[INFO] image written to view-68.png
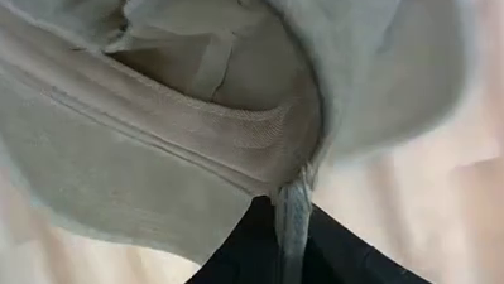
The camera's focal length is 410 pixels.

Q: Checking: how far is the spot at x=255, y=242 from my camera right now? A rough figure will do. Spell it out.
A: eight centimetres
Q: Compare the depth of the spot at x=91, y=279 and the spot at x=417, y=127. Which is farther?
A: the spot at x=91, y=279
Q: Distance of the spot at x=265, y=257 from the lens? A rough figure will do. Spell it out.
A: seven centimetres
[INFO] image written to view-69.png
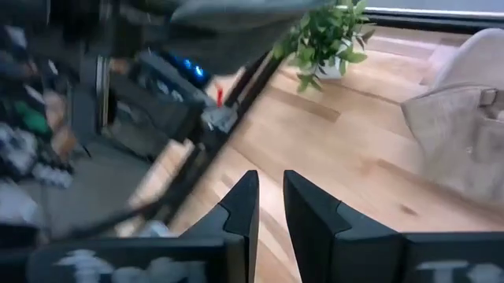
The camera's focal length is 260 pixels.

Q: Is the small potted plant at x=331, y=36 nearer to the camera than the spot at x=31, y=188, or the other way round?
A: the small potted plant at x=331, y=36
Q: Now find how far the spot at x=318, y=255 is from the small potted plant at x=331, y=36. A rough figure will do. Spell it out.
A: forty centimetres
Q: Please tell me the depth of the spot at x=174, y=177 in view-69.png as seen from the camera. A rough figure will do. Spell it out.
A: sixty-one centimetres
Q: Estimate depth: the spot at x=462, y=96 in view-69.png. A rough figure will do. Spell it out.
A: thirty-two centimetres
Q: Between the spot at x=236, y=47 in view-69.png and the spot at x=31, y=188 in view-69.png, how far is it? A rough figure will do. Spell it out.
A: one hundred seventy-five centimetres
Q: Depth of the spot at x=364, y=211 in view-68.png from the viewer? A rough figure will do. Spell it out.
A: thirty-three centimetres
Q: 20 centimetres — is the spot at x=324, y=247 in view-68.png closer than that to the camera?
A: yes
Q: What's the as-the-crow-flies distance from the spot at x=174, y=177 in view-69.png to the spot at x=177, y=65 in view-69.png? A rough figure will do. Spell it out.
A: one hundred sixty-four centimetres
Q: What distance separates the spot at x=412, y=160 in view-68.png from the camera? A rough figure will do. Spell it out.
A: thirty-two centimetres
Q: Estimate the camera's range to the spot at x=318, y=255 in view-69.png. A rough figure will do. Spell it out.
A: seven centimetres
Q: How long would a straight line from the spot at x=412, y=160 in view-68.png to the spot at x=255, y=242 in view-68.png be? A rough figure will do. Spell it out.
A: twenty-seven centimetres
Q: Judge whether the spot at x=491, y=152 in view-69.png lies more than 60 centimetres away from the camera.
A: no
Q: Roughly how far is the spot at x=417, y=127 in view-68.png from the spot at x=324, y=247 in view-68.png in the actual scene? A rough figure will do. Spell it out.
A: twenty-seven centimetres
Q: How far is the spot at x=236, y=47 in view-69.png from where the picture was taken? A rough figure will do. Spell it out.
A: twenty-one centimetres
